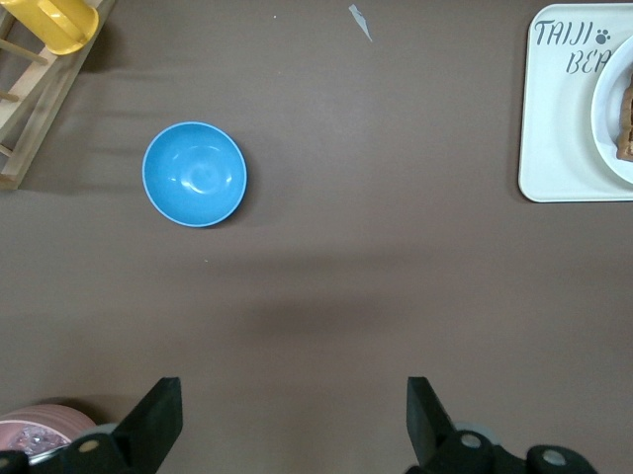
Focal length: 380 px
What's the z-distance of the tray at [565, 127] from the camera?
54.0 centimetres.
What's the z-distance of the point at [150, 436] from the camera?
12.3 centimetres.
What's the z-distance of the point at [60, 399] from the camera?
59.5 centimetres.
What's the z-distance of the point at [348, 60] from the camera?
52.2 centimetres.
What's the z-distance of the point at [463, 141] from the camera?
54.3 centimetres.
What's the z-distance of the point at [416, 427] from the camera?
13.2 centimetres.
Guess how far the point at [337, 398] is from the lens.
The depth is 60.4 centimetres.
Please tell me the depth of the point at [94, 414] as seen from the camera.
I'd say 60.0 centimetres.
